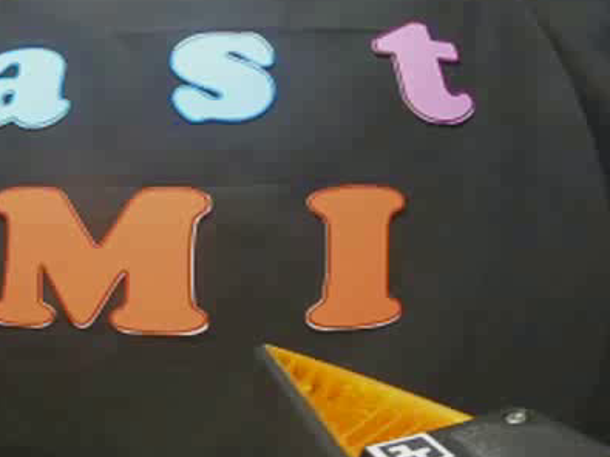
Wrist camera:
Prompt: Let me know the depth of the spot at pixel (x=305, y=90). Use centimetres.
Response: 83.9

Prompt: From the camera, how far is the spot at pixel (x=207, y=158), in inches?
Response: 31.1

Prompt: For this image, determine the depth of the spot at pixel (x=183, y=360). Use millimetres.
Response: 739

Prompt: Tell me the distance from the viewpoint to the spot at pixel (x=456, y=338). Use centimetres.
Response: 82.2

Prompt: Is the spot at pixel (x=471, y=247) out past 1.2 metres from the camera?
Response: No.

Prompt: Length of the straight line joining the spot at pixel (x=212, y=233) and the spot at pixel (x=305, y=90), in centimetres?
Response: 32.0

